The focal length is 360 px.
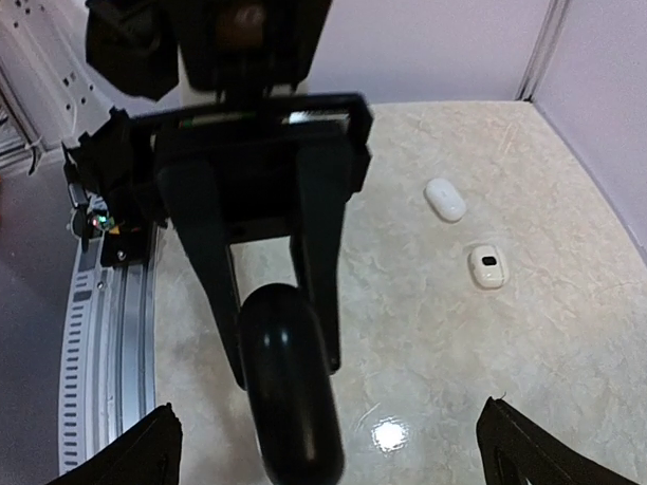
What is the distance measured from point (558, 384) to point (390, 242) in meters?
0.266

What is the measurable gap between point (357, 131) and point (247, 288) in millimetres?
288

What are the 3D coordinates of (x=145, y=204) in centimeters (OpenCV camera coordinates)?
(-7.7, -1.7, 14.3)

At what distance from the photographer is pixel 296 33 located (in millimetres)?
77

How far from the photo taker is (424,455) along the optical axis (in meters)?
0.294

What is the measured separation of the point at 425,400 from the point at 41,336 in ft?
1.503

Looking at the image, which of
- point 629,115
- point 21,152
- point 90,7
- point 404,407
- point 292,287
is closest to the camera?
point 292,287

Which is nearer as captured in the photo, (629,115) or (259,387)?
(259,387)

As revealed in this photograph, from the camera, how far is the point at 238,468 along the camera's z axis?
0.286 m

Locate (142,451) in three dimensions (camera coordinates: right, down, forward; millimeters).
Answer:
(-44, 51, 70)

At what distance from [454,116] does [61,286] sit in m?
0.671

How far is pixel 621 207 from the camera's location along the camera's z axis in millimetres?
484

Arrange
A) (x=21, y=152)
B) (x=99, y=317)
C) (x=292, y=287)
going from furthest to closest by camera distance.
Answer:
(x=21, y=152) → (x=99, y=317) → (x=292, y=287)

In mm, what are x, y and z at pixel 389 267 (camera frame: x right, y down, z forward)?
(76, 29, 412)

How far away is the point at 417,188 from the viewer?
482mm

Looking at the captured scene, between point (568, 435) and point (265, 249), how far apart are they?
1.356ft

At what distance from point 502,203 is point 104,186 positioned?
1.708ft

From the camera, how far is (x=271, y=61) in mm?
85

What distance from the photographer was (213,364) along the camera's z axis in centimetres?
34.5

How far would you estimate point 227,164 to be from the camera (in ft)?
0.401

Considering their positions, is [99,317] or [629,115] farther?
[629,115]

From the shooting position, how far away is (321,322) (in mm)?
114
